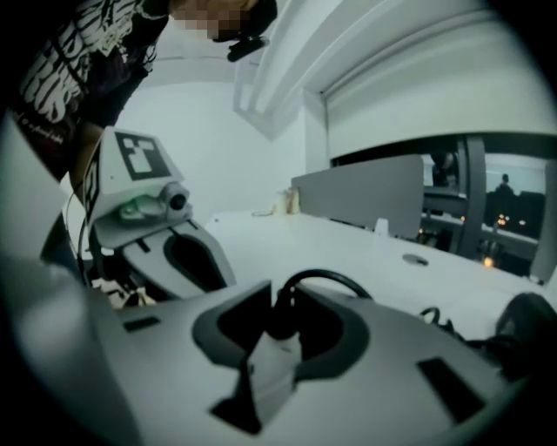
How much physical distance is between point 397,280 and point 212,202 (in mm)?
1661

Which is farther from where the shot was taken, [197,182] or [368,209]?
[197,182]

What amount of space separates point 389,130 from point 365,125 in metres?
0.17

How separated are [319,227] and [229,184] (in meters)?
1.32

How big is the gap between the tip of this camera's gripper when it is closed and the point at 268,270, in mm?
141

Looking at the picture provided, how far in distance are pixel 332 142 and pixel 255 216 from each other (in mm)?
815

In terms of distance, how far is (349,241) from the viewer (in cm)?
35.6

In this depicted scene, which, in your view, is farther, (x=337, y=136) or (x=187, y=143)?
(x=187, y=143)

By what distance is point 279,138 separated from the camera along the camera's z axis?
53.15 inches

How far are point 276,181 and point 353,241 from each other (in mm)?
1314

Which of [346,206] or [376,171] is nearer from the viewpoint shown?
[376,171]

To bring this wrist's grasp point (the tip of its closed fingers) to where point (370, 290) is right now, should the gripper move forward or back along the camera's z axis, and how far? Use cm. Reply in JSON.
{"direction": "forward", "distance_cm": 5.5}

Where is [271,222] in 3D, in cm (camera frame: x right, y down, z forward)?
(-4.6, 1.1, 64.0)

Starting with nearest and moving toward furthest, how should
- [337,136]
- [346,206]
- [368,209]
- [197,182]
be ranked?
[368,209], [346,206], [337,136], [197,182]

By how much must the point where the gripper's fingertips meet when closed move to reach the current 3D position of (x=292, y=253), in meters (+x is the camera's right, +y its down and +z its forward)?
(0.034, 0.027, 0.198)

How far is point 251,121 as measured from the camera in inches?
57.29

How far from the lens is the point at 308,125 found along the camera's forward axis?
0.87 metres

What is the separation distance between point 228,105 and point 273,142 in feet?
2.61

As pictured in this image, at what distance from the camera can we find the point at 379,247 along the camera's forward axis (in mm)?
297

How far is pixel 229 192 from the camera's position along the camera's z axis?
1.50 metres

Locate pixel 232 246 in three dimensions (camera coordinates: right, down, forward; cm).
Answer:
(-13.7, 7.6, 35.5)

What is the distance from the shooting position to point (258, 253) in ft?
1.02

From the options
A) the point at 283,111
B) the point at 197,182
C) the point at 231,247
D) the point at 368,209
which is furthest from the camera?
the point at 197,182

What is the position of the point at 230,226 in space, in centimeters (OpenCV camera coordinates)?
(-24.3, 2.7, 60.0)

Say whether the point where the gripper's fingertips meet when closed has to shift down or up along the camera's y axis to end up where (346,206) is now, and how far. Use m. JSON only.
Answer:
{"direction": "up", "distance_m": 0.113}

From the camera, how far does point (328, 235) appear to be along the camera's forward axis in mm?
420

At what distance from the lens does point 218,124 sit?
1.31 meters
